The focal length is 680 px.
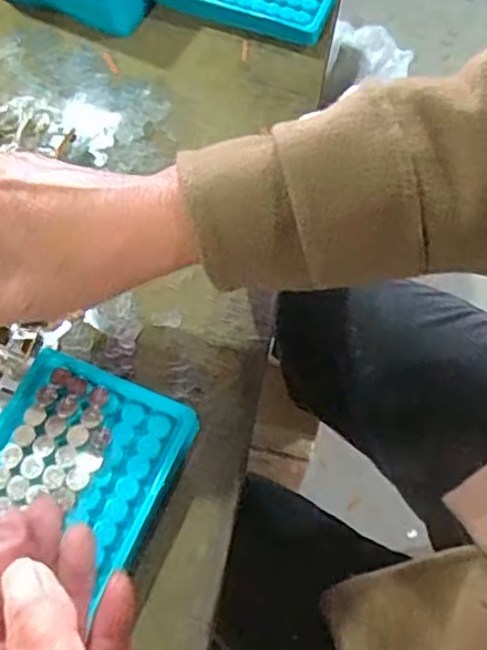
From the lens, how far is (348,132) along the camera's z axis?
28.6cm

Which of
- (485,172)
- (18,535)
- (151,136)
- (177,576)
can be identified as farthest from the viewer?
(151,136)

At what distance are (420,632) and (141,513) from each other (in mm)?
189

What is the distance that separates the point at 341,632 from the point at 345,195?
278 mm

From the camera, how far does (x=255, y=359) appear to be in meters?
0.392

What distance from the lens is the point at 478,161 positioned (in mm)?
289

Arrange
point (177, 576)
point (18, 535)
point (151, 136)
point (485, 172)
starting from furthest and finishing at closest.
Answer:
point (151, 136)
point (177, 576)
point (485, 172)
point (18, 535)

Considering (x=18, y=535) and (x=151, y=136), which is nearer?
(x=18, y=535)

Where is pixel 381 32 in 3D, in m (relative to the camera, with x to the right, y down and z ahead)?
(0.219, -0.465, 1.049)

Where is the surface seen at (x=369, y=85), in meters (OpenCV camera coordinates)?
(0.057, -0.109, 0.301)

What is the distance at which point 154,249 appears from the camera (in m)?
0.291

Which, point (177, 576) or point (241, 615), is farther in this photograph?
point (241, 615)

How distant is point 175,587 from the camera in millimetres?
337

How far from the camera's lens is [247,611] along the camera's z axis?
49.0 cm

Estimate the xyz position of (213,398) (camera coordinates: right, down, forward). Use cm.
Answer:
(-1.7, 4.0, 37.9)

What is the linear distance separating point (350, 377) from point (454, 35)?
130.0cm

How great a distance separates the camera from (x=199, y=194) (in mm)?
286

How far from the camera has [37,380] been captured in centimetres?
36.6

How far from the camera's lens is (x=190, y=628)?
1.092 ft

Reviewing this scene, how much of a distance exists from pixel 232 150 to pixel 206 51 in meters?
0.231

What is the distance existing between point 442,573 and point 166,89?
0.360m

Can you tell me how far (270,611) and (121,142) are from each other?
34.0cm
